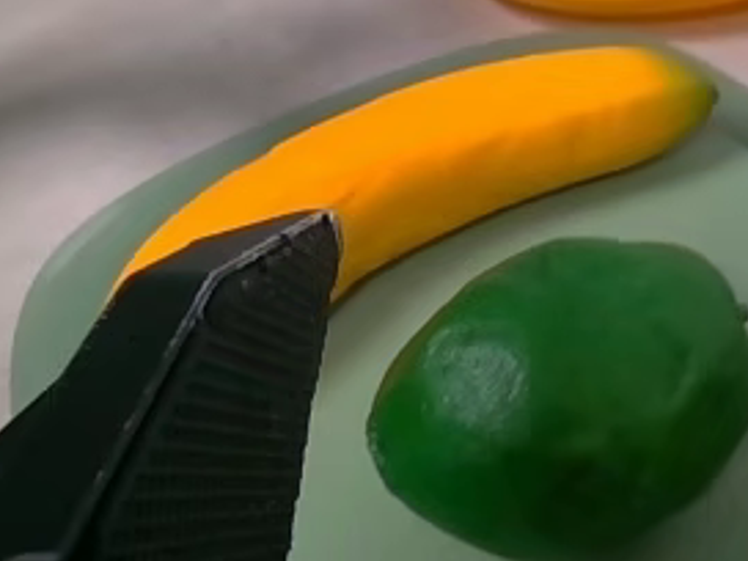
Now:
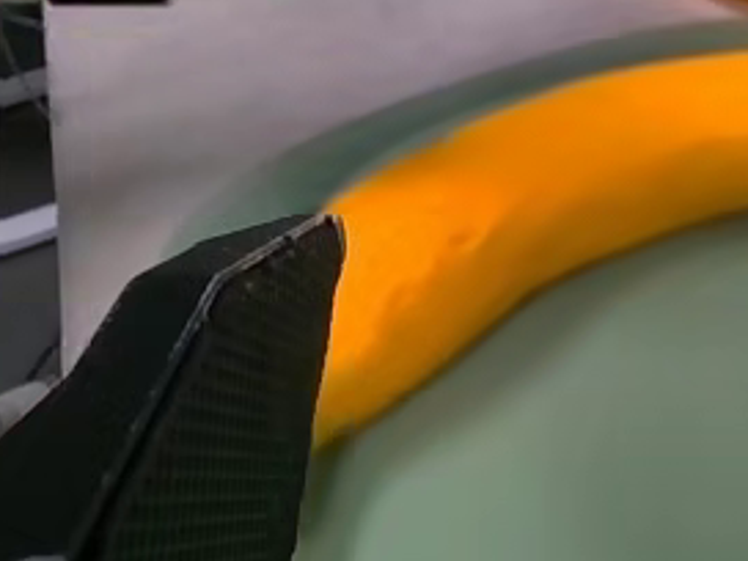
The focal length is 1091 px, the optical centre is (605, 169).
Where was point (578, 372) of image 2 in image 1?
[403, 341]
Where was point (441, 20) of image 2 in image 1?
[280, 58]
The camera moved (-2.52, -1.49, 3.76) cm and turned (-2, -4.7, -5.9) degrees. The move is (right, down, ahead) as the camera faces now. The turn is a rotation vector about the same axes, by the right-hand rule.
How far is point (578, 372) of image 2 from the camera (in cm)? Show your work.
Same point in image 1: (403, 341)
Lens distortion: small
Corrected for the turn = (403, 341) rotated by (2, 4.7, 5.9) degrees = (481, 284)
Shift in x = 481 - 578 = -97 px
Pixels from centre = 481 - 605 = -124 px
Depth = (focal length * move right - pixels from centre * move ahead) / shift = (1091 * (-2.52) - (-124) * 3.76) / (-97) = (-2749.32 - (-466.24)) / (-97) = -2283.08 / (-97) = 23.5 cm
